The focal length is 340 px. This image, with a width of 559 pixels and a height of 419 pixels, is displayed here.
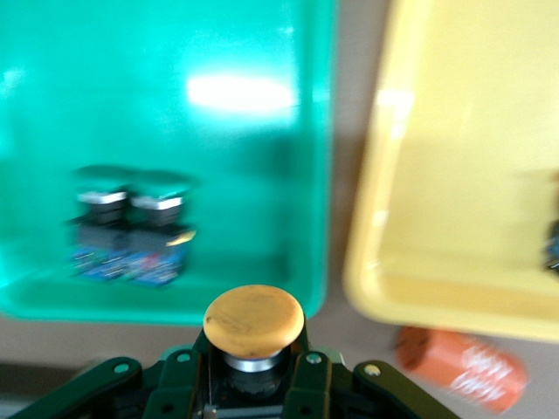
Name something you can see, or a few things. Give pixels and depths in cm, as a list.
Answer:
- yellow tray (454, 174): 24.1 cm
- green tray (174, 53): 22.6 cm
- yellow-orange cap (254, 319): 12.1 cm

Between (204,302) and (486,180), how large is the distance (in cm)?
22.7

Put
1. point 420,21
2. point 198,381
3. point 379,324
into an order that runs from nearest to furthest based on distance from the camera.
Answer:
point 198,381, point 420,21, point 379,324

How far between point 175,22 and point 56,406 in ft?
0.723

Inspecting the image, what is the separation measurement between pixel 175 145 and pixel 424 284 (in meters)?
0.212

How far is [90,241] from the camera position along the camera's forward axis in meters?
0.231

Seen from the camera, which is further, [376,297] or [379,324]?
[379,324]

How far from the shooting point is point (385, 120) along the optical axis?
0.752 feet

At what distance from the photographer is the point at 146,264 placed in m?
0.236

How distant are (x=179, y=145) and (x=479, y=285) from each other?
0.250 meters

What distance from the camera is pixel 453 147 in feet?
0.776

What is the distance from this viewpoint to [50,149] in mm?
245

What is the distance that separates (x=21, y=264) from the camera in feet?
0.855

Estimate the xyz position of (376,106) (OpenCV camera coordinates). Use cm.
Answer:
(6.5, -7.1, 23.1)

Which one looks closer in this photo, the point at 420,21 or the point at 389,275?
the point at 420,21

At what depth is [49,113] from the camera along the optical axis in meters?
0.238

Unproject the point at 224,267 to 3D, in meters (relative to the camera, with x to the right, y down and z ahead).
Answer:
(-0.045, 0.044, 0.264)

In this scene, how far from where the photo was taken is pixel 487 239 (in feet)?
0.828
